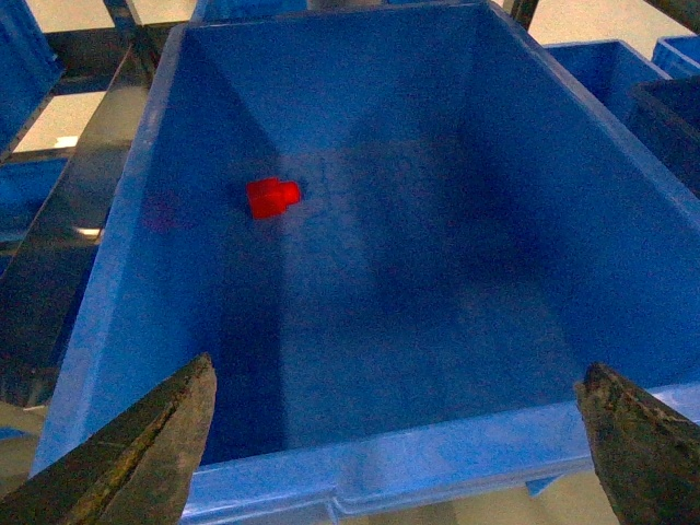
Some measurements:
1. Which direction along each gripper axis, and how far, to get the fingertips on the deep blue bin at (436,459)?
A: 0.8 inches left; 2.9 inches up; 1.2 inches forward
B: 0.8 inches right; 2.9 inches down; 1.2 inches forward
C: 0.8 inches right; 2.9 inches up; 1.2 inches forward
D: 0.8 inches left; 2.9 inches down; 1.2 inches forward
B
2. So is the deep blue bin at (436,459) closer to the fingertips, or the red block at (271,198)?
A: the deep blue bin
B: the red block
A
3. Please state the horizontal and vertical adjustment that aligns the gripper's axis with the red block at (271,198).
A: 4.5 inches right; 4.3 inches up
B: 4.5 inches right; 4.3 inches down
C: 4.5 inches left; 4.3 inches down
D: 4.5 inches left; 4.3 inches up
C
